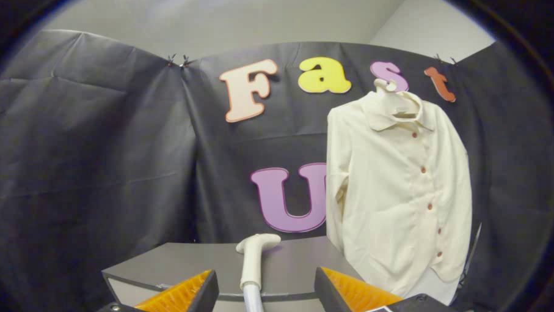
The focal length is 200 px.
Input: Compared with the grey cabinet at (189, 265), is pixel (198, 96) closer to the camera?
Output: No.
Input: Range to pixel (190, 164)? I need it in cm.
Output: Approximately 74.8 cm.
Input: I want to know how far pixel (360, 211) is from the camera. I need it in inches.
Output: Approximately 15.3 in.
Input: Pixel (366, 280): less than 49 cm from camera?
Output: Yes.
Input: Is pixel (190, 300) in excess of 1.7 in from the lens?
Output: Yes.
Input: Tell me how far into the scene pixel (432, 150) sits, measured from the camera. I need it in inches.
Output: Approximately 15.6 in.
